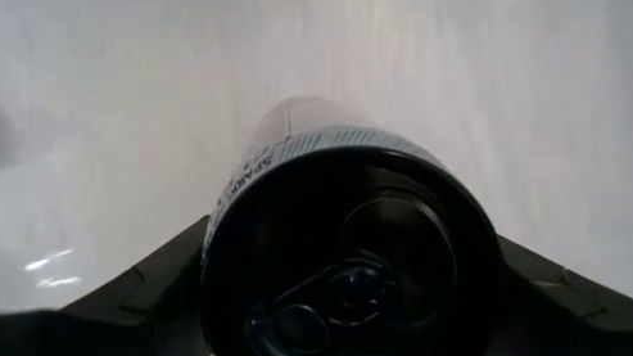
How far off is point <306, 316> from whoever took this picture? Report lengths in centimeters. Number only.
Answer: 7.8
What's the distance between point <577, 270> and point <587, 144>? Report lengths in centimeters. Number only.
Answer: 7.5
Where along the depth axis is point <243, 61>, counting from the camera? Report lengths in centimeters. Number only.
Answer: 26.1
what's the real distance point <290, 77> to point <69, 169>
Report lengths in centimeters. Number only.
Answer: 16.1
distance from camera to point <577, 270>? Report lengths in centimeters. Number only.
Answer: 25.3
